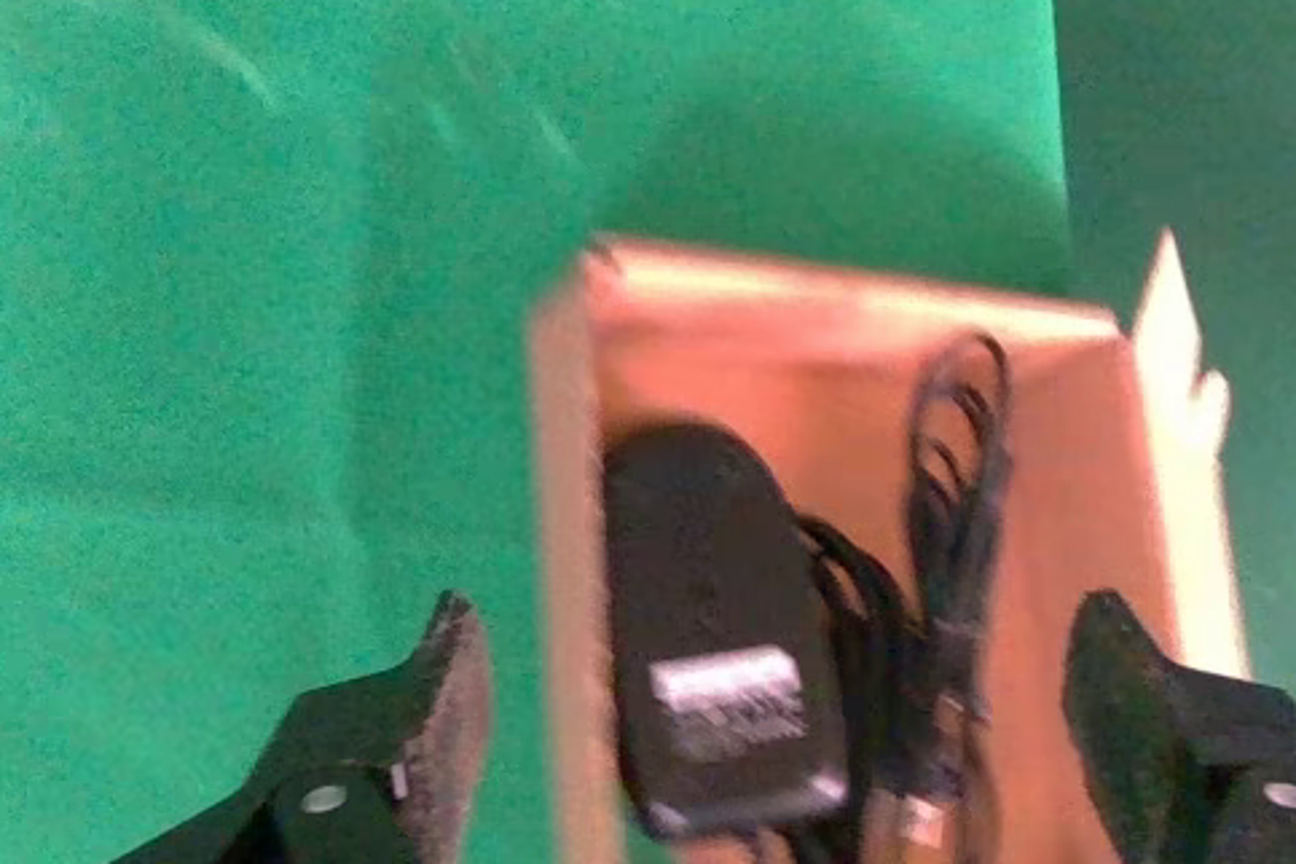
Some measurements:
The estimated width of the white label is 0.027 m.
